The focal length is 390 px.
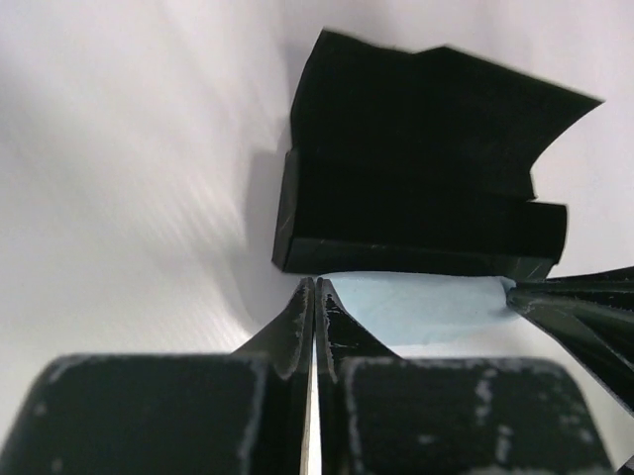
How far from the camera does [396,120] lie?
0.184 m

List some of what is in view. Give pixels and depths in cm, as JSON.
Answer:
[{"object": "case", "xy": [416, 188], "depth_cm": 19.4}, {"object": "cloth", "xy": [416, 307], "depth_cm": 18.9}]

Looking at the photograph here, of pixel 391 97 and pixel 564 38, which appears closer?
pixel 391 97

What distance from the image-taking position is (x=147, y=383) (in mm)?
33

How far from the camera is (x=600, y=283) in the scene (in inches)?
6.42

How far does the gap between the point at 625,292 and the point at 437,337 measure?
87 millimetres

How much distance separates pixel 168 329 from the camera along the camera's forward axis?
17.1cm

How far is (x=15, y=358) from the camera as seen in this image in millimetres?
151

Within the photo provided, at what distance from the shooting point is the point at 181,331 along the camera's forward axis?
173 mm

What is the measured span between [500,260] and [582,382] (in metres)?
0.176

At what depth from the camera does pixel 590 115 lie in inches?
9.68

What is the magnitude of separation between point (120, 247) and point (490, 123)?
0.617 feet

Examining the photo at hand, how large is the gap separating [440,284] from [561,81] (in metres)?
0.152

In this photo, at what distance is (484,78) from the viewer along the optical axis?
7.21 inches

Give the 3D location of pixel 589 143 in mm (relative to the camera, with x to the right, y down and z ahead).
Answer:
(179, -60, 250)

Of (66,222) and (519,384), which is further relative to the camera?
(66,222)

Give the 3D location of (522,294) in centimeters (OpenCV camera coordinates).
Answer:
(10.6, 3.0, 19.7)

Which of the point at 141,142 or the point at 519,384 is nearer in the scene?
the point at 519,384
